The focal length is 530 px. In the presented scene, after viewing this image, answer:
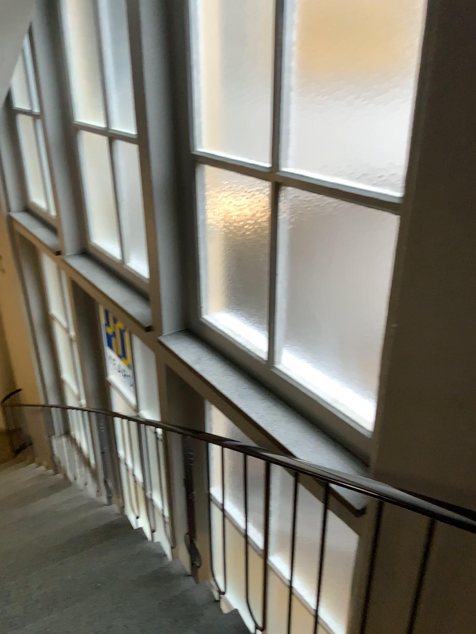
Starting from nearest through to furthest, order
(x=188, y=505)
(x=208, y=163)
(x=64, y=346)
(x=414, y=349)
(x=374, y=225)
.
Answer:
(x=414, y=349), (x=374, y=225), (x=208, y=163), (x=188, y=505), (x=64, y=346)

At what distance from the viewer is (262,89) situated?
231cm

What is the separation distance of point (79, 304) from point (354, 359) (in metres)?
3.18

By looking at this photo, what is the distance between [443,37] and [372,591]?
167cm

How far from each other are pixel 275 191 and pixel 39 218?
315 centimetres

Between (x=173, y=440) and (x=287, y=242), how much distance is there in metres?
1.73

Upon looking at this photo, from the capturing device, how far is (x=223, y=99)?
2531 millimetres

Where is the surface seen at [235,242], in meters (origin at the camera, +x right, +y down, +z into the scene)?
(-0.01, -0.36, 2.80)

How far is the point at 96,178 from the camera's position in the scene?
158 inches

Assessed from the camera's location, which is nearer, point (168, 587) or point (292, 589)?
point (292, 589)

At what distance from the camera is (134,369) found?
410 centimetres

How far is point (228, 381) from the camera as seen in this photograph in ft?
8.28

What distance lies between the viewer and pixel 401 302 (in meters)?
1.38

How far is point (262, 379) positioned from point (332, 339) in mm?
512

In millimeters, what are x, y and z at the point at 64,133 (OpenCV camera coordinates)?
(-1257, -1286, 3832)

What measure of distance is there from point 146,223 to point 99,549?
2088mm

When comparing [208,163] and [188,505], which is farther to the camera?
[188,505]

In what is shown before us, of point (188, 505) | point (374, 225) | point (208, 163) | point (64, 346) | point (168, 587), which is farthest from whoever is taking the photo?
point (64, 346)

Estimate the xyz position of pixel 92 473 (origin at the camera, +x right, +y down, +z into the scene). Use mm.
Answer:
(-1274, 1431, 4613)

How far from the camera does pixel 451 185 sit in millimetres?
1163

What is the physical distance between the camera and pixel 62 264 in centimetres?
426

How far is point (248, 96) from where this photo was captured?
2473mm
